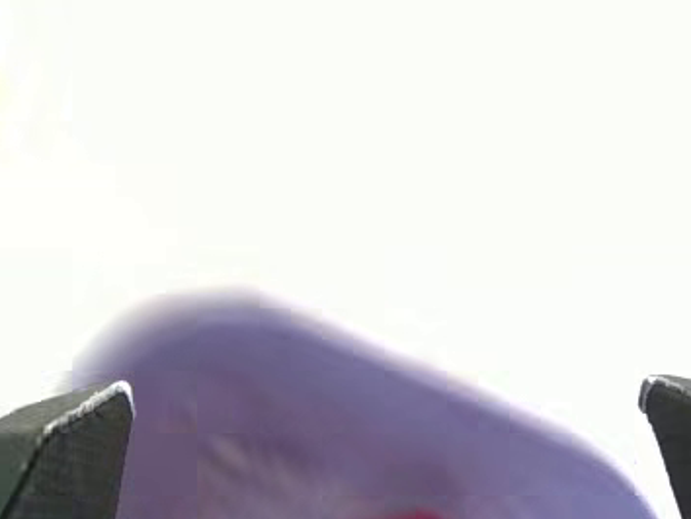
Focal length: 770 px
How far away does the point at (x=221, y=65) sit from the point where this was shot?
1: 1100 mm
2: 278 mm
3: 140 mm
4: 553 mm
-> 2
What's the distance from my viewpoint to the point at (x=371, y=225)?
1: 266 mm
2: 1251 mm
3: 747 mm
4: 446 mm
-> 1
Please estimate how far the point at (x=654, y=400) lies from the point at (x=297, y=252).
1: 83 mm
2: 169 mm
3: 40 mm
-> 2
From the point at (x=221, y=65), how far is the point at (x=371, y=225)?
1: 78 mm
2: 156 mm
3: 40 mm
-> 1
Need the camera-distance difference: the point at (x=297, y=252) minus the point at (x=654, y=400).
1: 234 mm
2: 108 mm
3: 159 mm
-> 3
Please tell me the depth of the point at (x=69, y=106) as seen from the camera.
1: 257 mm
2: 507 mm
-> 1
